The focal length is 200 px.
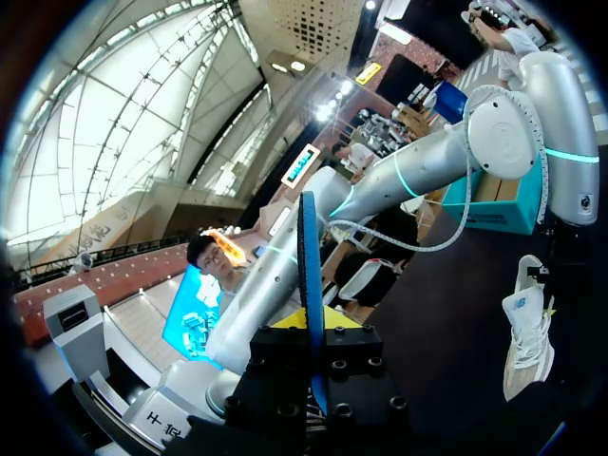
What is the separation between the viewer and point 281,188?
7.499 m

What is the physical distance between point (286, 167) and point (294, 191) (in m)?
1.014

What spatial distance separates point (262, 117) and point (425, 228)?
633.3 centimetres

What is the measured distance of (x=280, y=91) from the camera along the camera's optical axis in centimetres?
545.3

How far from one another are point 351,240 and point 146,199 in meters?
4.872

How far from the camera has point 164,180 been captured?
396.2 centimetres

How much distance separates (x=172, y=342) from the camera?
4.026 ft

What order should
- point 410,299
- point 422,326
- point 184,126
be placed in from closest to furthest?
point 422,326, point 410,299, point 184,126

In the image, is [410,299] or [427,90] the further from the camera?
[427,90]

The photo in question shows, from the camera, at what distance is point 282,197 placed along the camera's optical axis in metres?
7.514

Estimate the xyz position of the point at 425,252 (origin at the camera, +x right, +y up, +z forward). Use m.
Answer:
(0.496, -0.085, 0.824)

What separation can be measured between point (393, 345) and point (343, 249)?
2037mm

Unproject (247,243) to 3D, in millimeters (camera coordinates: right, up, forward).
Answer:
(-2412, -343, 6622)

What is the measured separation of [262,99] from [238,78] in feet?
4.638

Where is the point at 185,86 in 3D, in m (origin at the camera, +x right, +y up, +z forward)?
(-2.904, 3.242, 2.776)

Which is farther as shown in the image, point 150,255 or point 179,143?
point 179,143

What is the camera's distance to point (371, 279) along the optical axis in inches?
58.37

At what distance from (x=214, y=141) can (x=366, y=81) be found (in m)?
4.944

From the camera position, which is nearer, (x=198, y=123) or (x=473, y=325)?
(x=473, y=325)

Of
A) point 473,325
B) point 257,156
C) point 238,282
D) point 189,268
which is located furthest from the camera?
point 257,156

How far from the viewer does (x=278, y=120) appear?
6.055 m

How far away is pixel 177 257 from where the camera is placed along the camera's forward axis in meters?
3.309

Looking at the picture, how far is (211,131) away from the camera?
4.650m
